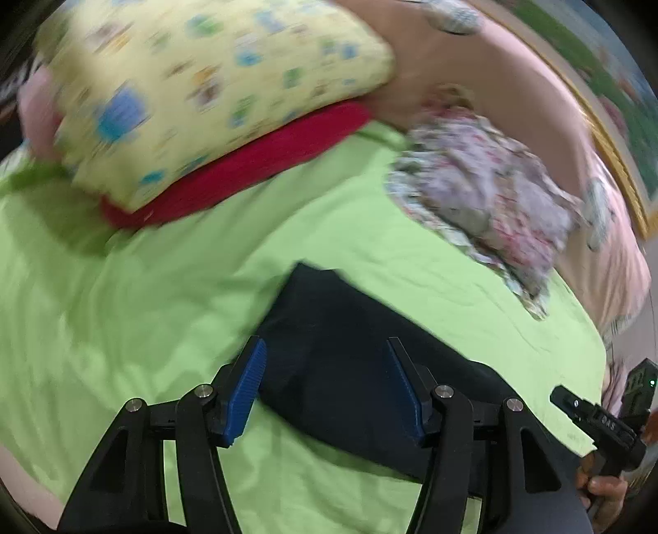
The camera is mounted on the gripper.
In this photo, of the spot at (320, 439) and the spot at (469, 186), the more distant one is the spot at (469, 186).
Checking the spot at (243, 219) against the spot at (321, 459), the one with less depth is the spot at (321, 459).
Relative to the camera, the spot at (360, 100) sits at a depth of 0.427 m.
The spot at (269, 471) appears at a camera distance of 0.146 m.
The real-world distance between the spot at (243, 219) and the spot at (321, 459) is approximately 0.239 m.
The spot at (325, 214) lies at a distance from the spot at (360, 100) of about 0.323 m.
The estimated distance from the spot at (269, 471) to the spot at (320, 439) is 0.049 m.
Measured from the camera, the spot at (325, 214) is 0.299 m away.
